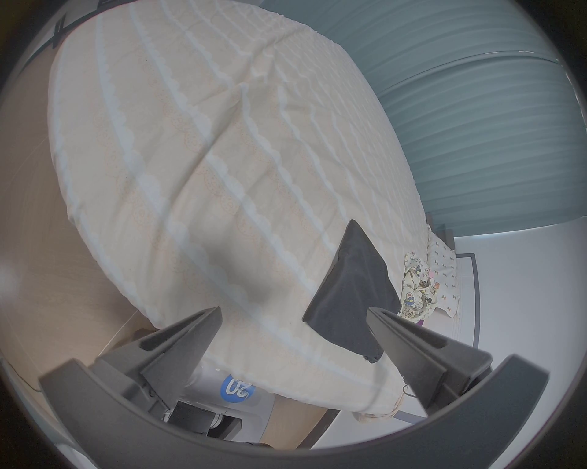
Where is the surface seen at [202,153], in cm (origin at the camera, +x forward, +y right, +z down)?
(13.9, -9.3, -8.3)

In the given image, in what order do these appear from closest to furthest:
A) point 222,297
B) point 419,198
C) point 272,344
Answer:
point 222,297 < point 272,344 < point 419,198

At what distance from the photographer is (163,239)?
0.12m

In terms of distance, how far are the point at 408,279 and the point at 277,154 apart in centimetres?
61.6

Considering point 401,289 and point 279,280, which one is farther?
point 401,289

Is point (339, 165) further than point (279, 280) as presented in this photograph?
Yes

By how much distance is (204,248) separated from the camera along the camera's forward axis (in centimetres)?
13.8

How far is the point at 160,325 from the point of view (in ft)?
0.35

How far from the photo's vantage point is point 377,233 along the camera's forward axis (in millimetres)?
381

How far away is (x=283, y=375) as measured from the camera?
0.575 ft

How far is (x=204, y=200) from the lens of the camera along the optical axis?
14.1 centimetres

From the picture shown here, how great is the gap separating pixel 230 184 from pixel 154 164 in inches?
3.11

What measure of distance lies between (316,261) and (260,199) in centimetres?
12.0

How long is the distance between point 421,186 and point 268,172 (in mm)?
1753

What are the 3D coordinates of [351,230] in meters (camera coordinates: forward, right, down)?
(0.277, 0.105, -0.009)

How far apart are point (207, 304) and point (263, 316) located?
0.07 m

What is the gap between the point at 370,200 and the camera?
37.5cm

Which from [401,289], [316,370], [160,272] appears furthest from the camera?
[401,289]

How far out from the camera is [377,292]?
0.31 meters

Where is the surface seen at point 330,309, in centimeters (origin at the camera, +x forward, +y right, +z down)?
(22.1, 5.7, 11.3)

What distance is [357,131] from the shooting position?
397 millimetres

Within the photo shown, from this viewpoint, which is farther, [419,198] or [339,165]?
[419,198]

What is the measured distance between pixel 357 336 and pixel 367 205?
0.29m
